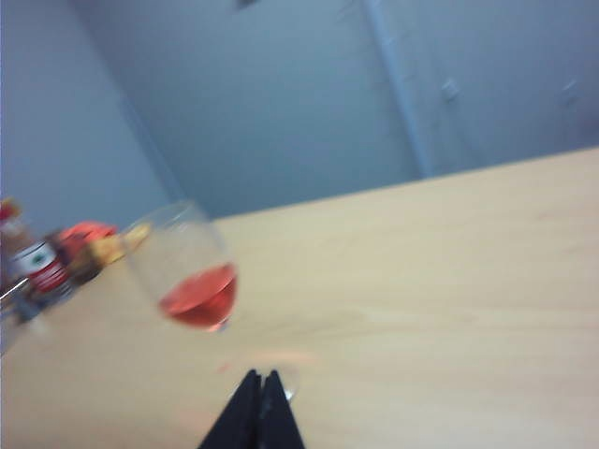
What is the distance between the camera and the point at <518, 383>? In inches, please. 12.4 inches
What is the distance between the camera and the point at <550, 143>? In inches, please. 63.0 inches
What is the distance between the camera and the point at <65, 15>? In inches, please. 83.4 inches
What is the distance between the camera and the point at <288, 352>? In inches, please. 17.9 inches
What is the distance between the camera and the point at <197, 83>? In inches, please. 85.2 inches
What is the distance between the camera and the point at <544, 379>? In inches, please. 12.1 inches
